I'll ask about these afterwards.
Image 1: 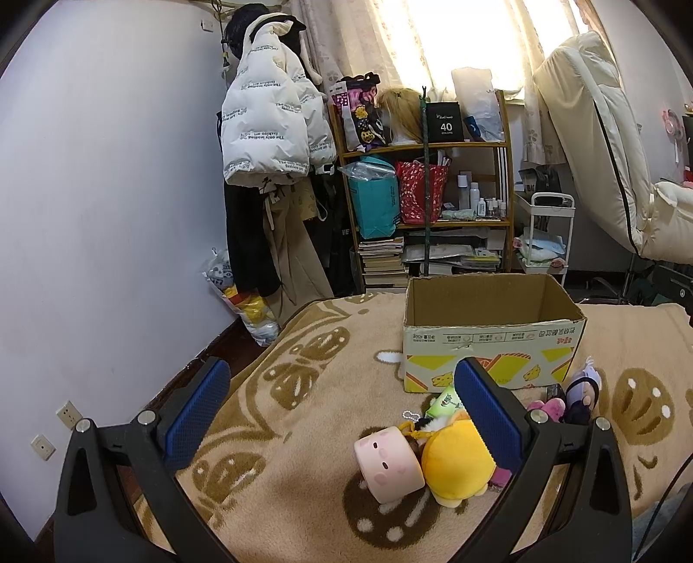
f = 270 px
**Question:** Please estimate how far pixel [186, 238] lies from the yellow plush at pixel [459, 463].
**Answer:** 46 inches

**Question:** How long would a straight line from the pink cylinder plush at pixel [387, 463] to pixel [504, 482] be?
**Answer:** 5 inches

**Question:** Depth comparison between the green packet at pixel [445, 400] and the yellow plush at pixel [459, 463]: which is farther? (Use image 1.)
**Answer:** The green packet

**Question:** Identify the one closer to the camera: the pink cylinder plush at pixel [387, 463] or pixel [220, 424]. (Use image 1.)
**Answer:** The pink cylinder plush at pixel [387, 463]

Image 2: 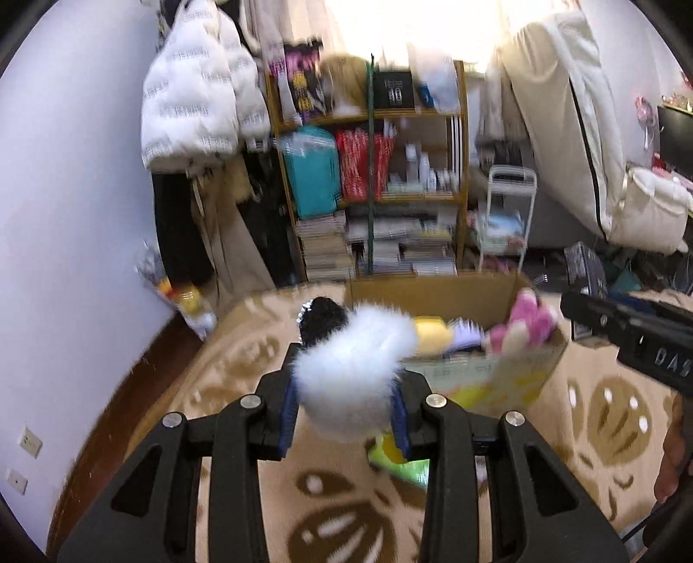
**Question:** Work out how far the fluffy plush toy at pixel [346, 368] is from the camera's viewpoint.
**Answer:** 3 inches

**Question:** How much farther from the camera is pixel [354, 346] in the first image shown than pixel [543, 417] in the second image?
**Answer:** 9 inches

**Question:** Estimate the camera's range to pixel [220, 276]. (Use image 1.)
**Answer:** 41 inches

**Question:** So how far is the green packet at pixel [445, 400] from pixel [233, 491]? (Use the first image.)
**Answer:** 11 inches

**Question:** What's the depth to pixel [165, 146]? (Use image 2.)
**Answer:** 19 inches

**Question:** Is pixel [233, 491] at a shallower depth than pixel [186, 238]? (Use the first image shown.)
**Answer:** Yes

